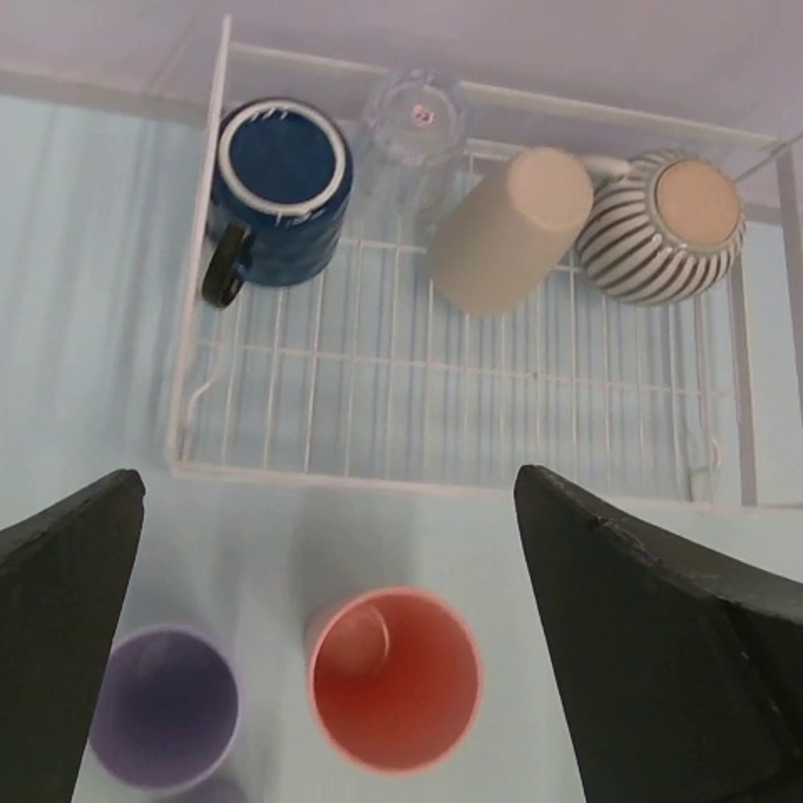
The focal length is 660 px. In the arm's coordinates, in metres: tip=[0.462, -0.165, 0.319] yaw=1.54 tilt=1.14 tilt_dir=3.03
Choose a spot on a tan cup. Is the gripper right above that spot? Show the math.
Tan cup: at (511, 208)
Where the gripper would land: (261, 545)
Gap right in the picture: about 0.127 m
Gap up in the picture: about 0.175 m
Picture right, in the arm's axes = (cos(yaw), sin(yaw)) = (cos(1.54), sin(1.54)) = (0.031, 1.000)
Picture up, in the arm's axes = (-sin(yaw), cos(yaw)) = (-1.000, 0.031)
Move = gap right * picture right + gap up * picture up = 0.127 * (0.031, 1.000) + 0.175 * (-1.000, 0.031) = (-0.171, 0.132) m
Goal = tip + move = (0.462, -0.165) + (-0.171, 0.132) = (0.291, -0.033) m
Distance to move = sqrt((-0.171)^2 + 0.132^2) = 0.216 m
Lined up (within 0.02 m)? 0.216 >= 0.02, so no
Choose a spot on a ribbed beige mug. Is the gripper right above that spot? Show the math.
Ribbed beige mug: at (664, 223)
Where the gripper would land: (261, 545)
Gap right in the picture: about 0.241 m
Gap up in the picture: about 0.192 m
Picture right, in the arm's axes = (cos(yaw), sin(yaw)) = (cos(1.54), sin(1.54)) = (0.031, 1.000)
Picture up, in the arm's axes = (-sin(yaw), cos(yaw)) = (-1.000, 0.031)
Move = gap right * picture right + gap up * picture up = 0.241 * (0.031, 1.000) + 0.192 * (-1.000, 0.031) = (-0.185, 0.247) m
Goal = tip + move = (0.462, -0.165) + (-0.185, 0.247) = (0.277, 0.082) m
Distance to move = sqrt((-0.185)^2 + 0.247^2) = 0.309 m
Lined up (within 0.02 m)? 0.309 >= 0.02, so no
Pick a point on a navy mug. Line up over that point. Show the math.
Navy mug: at (281, 171)
Where the gripper would land: (261, 545)
Gap right in the picture: about 0.001 m
Gap up in the picture: about 0.198 m
Picture right, in the arm's axes = (cos(yaw), sin(yaw)) = (cos(1.54), sin(1.54)) = (0.031, 1.000)
Picture up, in the arm's axes = (-sin(yaw), cos(yaw)) = (-1.000, 0.031)
Move = gap right * picture right + gap up * picture up = 0.001 * (0.031, 1.000) + 0.198 * (-1.000, 0.031) = (-0.198, 0.007) m
Goal = tip + move = (0.462, -0.165) + (-0.198, 0.007) = (0.264, -0.158) m
Distance to move = sqrt((-0.198)^2 + 0.007^2) = 0.198 m
Lined up before the move (within 0.02 m)? 0.198 >= 0.02, so no
